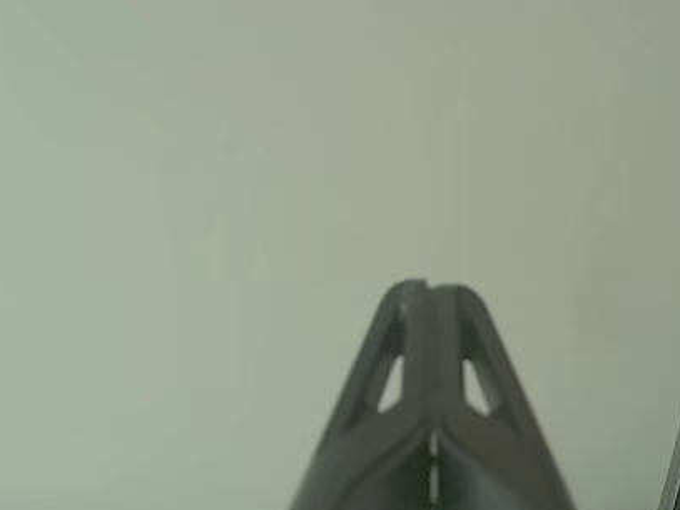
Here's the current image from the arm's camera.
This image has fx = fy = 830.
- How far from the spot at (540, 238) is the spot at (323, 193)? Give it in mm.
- About 216 millimeters, straight-line.
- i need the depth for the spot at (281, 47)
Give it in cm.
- I'd estimate 69 centimeters.
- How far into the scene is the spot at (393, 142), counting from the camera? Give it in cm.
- 73 centimeters or so.
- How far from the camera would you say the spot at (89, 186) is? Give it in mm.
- Close to 745 millimeters.
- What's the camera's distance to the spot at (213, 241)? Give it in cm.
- Estimated at 78 centimeters.
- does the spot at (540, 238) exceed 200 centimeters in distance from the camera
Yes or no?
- no
